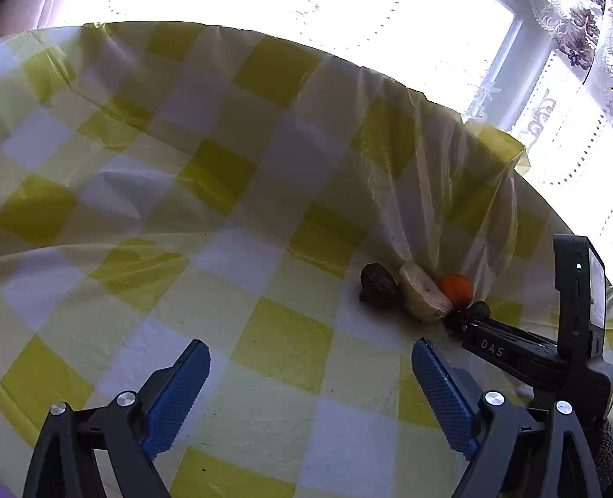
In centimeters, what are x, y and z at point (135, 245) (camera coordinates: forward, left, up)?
(17.5, 12.7, 0.5)

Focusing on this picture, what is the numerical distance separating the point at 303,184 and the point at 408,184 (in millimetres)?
93

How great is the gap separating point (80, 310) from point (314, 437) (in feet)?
0.516

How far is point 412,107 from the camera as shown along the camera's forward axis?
0.658ft

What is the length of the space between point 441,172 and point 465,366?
0.182 meters

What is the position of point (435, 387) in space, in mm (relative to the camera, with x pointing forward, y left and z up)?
(81, -46, -49)

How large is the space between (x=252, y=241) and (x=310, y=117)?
11.3 centimetres

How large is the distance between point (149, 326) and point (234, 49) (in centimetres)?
22.3

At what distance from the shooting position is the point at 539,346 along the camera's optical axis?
0.372ft

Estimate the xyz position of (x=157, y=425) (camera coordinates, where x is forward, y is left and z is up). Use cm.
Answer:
(6.0, 4.5, -5.1)

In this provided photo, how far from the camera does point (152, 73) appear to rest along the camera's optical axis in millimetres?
186

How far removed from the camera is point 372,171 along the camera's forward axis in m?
0.222

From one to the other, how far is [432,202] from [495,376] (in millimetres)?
188

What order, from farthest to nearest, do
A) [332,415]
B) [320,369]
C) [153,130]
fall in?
[153,130] > [320,369] > [332,415]

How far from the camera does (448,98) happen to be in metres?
0.305

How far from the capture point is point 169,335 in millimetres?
139

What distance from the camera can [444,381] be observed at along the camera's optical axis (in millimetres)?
75

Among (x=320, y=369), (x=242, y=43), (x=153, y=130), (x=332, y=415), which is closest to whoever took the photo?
(x=332, y=415)

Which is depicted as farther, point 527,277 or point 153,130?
point 527,277

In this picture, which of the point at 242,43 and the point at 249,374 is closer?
the point at 249,374

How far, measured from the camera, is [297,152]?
21.6 cm

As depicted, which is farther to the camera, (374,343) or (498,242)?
(498,242)

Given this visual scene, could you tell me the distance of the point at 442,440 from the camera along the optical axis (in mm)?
139
